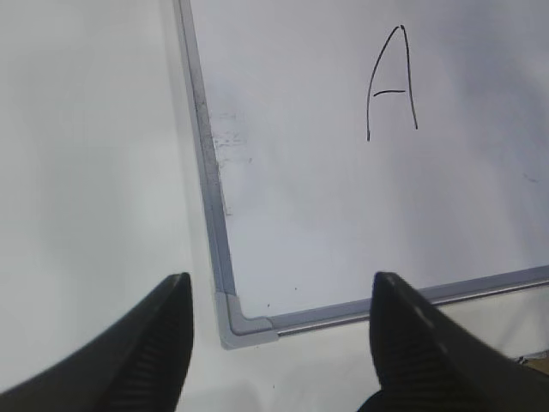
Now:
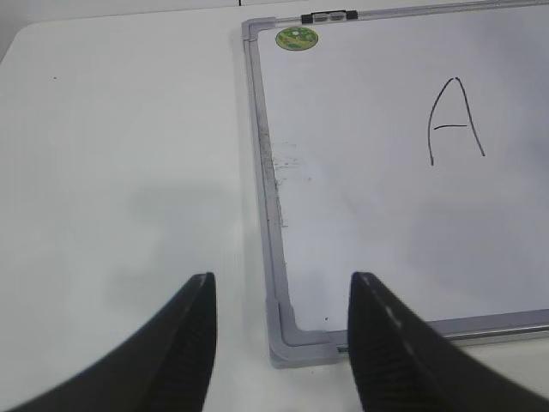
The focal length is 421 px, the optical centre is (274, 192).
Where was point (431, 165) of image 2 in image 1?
[367, 140]
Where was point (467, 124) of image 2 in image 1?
[405, 88]
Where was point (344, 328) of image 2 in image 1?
[283, 313]
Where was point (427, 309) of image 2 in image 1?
[352, 291]
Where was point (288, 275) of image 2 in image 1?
[234, 266]
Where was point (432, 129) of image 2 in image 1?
[372, 96]
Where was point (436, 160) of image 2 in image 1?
[372, 134]
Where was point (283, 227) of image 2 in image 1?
[227, 215]
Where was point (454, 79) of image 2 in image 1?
[399, 27]
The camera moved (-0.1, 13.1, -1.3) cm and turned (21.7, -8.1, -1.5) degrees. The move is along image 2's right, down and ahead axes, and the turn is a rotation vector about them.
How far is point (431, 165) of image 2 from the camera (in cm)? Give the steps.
Match in image 1: (367, 140)
Lens distortion: small
With the camera's turn undone = (367, 140) rotated by (-21.7, 8.1, 1.5) degrees = (435, 307)
Shift in y = 307 - 165 = 142 px
Pixels from centre = 307 - 192 = 115 px
Depth = (focal length × move down - pixels from centre × move ahead) / shift = (421 × 13.1 - 115 × (-1.3)) / 142 = (5515.1 - (-149.5)) / 142 = 5664.6 / 142 = 39.9 cm
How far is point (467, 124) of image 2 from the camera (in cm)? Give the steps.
Match in image 1: (405, 88)
Lens distortion: small
With the camera's turn undone = (405, 88) rotated by (-21.7, 8.1, 1.5) degrees = (472, 253)
Shift in y = 253 - 124 = 129 px
Pixels from centre = 253 - 192 = 61 px
Depth = (focal length × move down - pixels from centre × move ahead) / shift = (421 × 13.1 - 61 × (-1.3)) / 129 = (5515.1 - (-79.3)) / 129 = 5594.4 / 129 = 43.4 cm
